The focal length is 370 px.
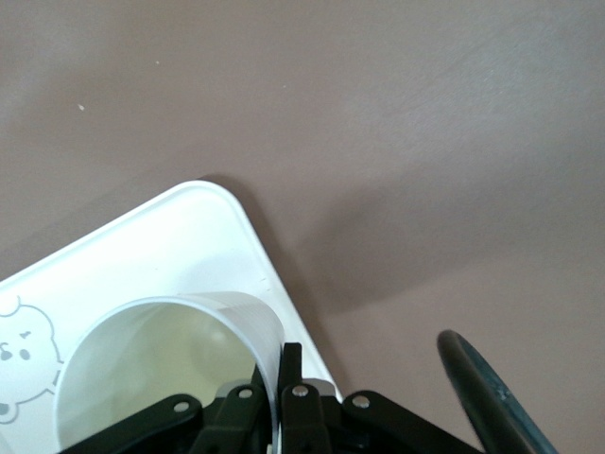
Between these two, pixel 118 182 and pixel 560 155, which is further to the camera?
pixel 118 182

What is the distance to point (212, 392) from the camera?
20.1 centimetres

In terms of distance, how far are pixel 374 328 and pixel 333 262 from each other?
56 mm

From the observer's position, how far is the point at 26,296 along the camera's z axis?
0.940ft

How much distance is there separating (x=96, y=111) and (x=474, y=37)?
0.26m

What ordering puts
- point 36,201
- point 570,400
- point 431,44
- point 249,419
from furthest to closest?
1. point 36,201
2. point 570,400
3. point 431,44
4. point 249,419

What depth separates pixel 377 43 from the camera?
0.23 m

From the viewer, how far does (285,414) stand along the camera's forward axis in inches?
4.16

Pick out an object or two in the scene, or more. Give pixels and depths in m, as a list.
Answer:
- cream bear tray [142, 255]: 0.266 m

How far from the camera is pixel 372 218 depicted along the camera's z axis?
0.25 meters

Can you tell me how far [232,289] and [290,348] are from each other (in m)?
0.12

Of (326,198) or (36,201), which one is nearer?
(326,198)

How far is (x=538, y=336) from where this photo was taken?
24.6 cm

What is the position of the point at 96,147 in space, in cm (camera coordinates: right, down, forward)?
(-14.9, -5.8, 26.0)

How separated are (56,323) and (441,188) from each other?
0.31 metres

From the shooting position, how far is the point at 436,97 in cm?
23.1

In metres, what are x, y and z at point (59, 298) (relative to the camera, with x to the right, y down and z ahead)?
(-0.192, 0.055, 0.283)

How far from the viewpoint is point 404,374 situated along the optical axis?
26.1 cm
